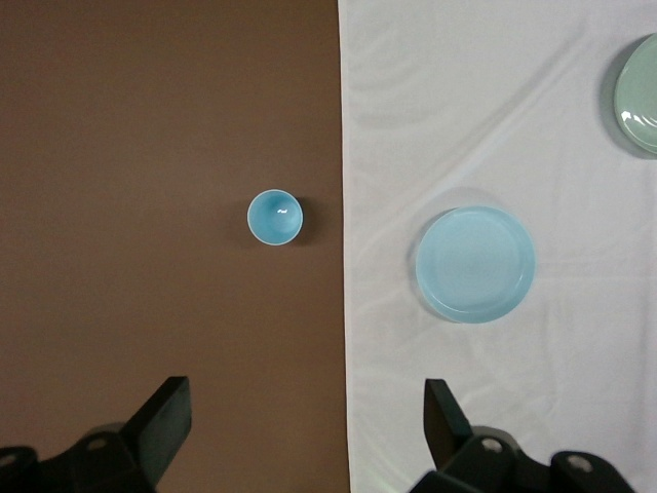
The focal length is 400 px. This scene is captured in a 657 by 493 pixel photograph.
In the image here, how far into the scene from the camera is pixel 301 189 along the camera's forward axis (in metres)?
0.629

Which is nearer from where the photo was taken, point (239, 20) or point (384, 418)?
point (239, 20)

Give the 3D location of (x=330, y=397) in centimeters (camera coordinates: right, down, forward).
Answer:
(-0.3, 24.4, 65.9)

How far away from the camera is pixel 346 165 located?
0.623 metres

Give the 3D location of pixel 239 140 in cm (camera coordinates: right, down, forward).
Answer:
(-14.4, -17.4, 62.4)

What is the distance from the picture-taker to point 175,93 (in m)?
0.619

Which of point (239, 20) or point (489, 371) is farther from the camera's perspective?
point (489, 371)

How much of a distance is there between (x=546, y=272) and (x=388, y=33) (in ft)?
1.468

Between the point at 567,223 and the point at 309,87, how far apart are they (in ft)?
1.496

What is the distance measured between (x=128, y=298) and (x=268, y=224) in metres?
0.267

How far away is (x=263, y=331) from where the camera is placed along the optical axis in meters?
0.651

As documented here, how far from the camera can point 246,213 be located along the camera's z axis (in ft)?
2.082

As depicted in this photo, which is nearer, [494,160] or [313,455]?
[494,160]

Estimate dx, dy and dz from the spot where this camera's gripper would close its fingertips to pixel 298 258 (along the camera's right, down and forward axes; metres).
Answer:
(-0.043, -0.050, 0.475)

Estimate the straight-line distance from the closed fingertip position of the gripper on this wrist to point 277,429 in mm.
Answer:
562

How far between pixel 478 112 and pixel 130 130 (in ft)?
1.789

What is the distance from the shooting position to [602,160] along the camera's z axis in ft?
2.008

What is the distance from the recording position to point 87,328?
65.8 centimetres

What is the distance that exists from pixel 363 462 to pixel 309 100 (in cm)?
60.1

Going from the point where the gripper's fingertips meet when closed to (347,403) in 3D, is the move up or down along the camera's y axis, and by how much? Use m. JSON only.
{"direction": "down", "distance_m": 0.190}

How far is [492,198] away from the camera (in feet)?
2.039

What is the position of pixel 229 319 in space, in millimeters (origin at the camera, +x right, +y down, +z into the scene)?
(-167, 113, 651)

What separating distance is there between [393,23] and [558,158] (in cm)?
32.9

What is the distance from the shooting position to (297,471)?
673mm

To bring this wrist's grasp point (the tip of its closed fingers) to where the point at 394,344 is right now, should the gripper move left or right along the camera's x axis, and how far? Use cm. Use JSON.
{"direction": "right", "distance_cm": 11.3}
